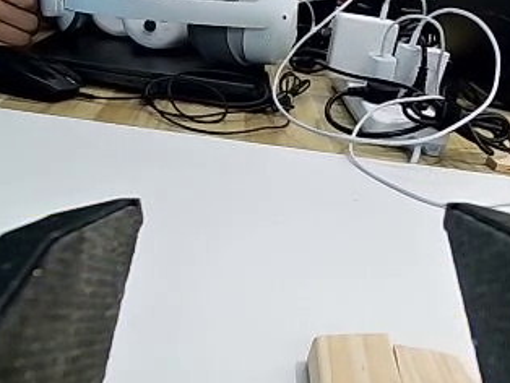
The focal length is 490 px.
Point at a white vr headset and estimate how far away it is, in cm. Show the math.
Pixel: (237, 18)
Edge pixels: (41, 11), (296, 14)
Size in pixels = √((296 - 41)² + (14 - 11)²) = 255 px
Physical size ≈ 27.8 cm
Distance = focal length × physical size / size in pixels = 490 × 27.8 / 255 = 53.4 cm
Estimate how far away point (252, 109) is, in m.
0.543
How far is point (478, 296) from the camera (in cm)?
8.5
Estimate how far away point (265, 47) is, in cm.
55.3
